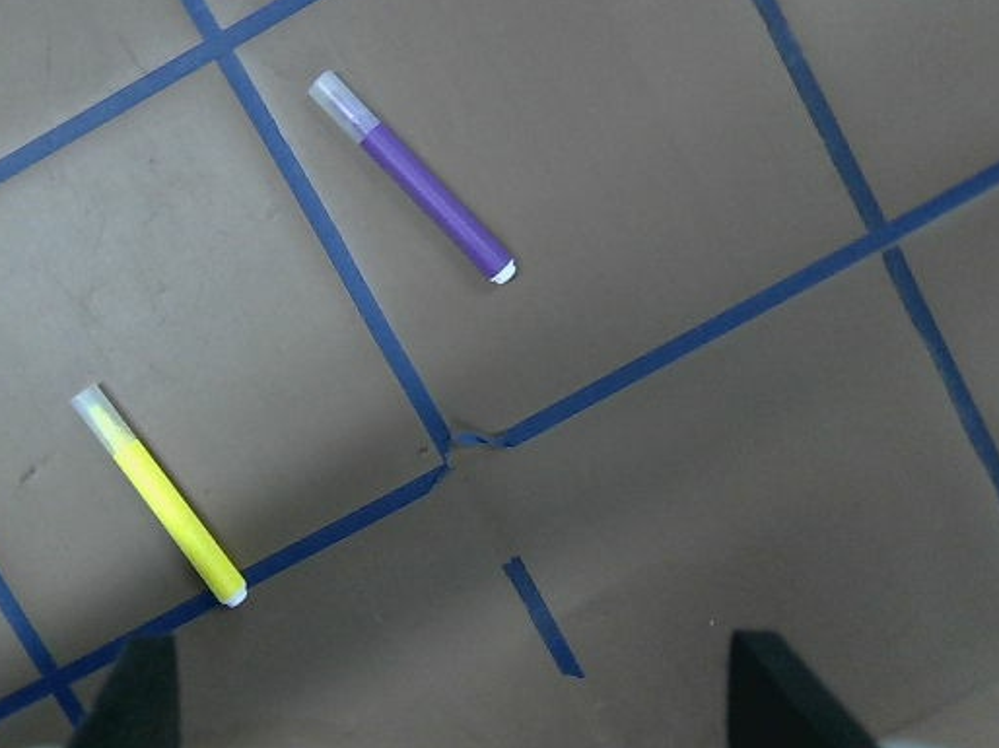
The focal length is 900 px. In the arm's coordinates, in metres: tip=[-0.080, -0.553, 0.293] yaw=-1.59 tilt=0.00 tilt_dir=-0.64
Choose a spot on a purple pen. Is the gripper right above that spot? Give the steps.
Purple pen: pixel (333, 96)
Going straight down, the gripper lands at: (411, 373)
Offset right in the image ≈ -0.037 m
Offset up in the image ≈ 0.136 m
Image right, in the arm's axes = (cos(yaw), sin(yaw)) = (cos(-1.59), sin(-1.59)) = (-0.019, -1.000)
Image up, in the arm's axes = (-sin(yaw), cos(yaw)) = (1.000, -0.019)
Move = offset right * image right + offset up * image up = -0.037 * (-0.019, -1.000) + 0.136 * (1.000, -0.019) = (0.137, 0.034) m
New position = tip + move = (-0.080, -0.553) + (0.137, 0.034) = (0.057, -0.519) m
Distance to move = sqrt(0.137^2 + 0.034^2) = 0.141 m
Lined up (within 0.02 m)? 0.141 >= 0.02, so no
